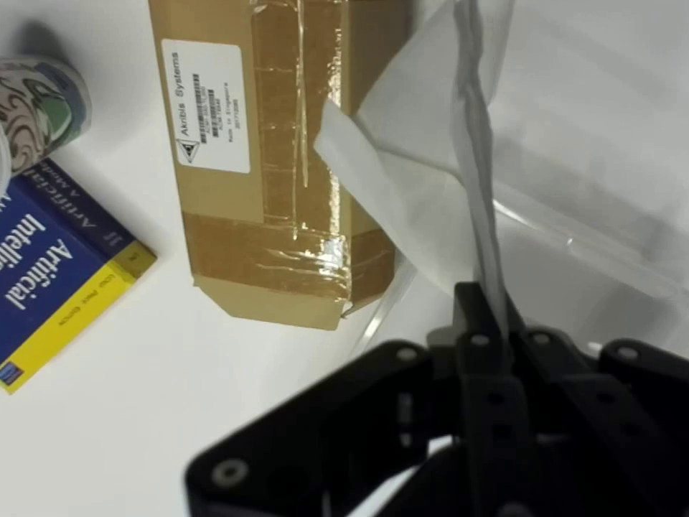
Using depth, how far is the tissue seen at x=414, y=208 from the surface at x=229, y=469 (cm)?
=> 11
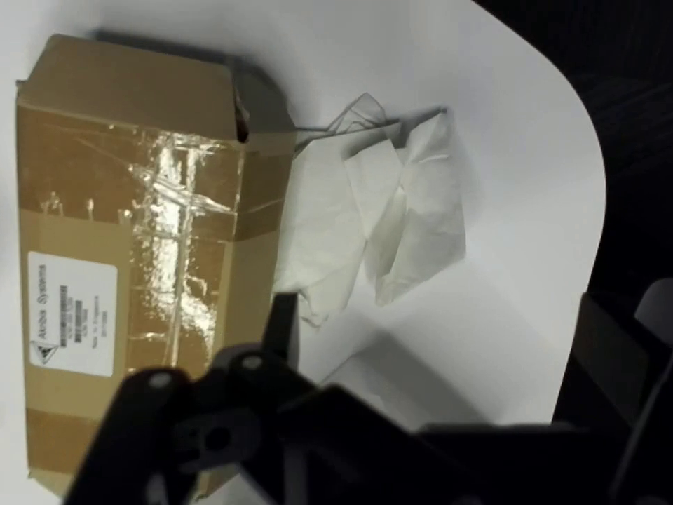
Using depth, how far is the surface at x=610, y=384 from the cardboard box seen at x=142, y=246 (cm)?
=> 24
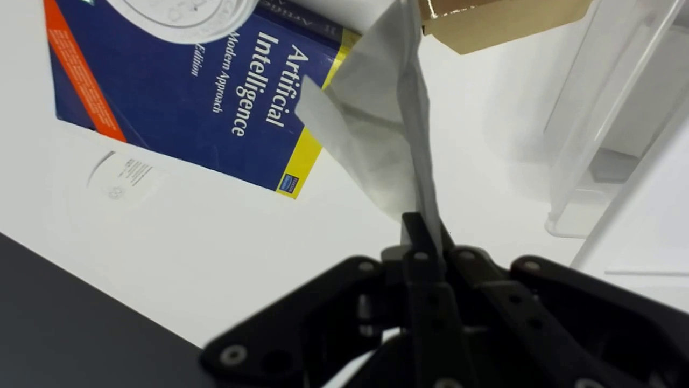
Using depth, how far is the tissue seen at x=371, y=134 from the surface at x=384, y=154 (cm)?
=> 1
